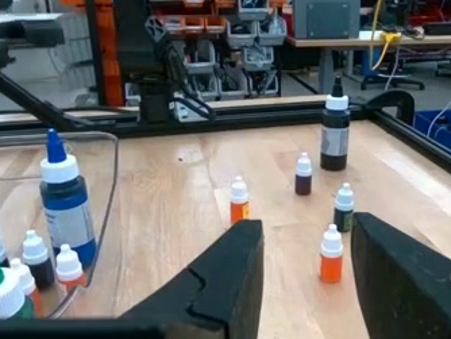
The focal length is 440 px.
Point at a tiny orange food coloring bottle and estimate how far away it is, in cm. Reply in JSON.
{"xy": [331, 246], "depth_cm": 35.2}
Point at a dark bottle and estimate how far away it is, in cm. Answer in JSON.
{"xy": [336, 114], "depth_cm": 54.8}
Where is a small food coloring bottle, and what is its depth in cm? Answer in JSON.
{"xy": [241, 192], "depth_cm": 43.7}
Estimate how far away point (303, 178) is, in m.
0.505
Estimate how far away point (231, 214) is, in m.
0.447
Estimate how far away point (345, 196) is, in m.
0.423
